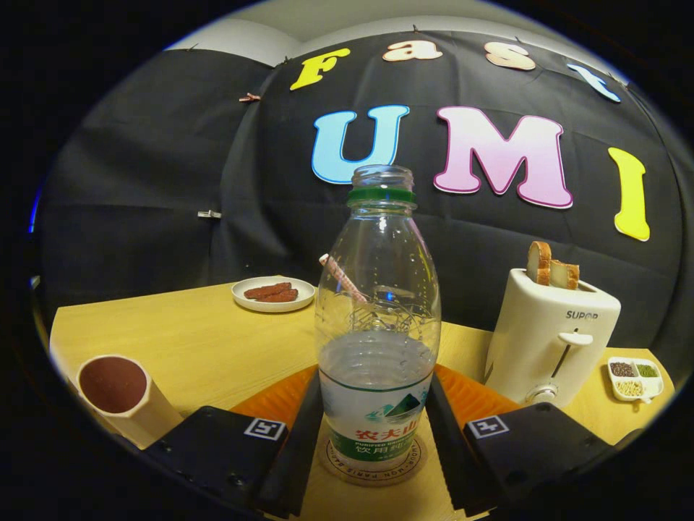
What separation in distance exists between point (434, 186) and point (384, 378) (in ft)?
1.74

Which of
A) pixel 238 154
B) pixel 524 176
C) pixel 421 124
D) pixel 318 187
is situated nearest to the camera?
pixel 524 176

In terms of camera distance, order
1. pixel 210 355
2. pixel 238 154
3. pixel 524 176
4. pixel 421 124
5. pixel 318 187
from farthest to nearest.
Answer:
1. pixel 238 154
2. pixel 318 187
3. pixel 421 124
4. pixel 524 176
5. pixel 210 355

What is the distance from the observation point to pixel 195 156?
80.1cm

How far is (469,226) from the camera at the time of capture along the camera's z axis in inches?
18.55

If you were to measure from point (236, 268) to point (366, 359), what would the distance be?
1016 millimetres

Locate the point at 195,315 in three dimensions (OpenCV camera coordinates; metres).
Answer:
(-0.326, 0.127, 0.415)

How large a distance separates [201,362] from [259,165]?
895mm

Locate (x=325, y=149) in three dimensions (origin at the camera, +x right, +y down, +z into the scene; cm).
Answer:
(-7.8, -40.8, 68.4)

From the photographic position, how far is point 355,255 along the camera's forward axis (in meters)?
0.10

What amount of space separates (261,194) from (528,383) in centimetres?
99.9

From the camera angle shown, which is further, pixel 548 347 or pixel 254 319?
pixel 254 319

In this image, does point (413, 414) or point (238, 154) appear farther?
point (238, 154)

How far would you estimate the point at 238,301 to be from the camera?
48.3 cm

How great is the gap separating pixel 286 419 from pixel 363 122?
0.77 meters

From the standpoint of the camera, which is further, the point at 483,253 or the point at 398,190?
the point at 483,253

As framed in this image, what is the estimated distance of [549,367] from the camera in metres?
0.13

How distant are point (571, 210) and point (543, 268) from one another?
1.107ft

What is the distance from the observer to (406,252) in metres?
0.10

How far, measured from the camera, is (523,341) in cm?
15.4

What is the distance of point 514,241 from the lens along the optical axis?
0.42 metres

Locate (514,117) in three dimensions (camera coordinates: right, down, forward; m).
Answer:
(0.398, -0.426, 0.372)

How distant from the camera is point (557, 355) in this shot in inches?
4.90
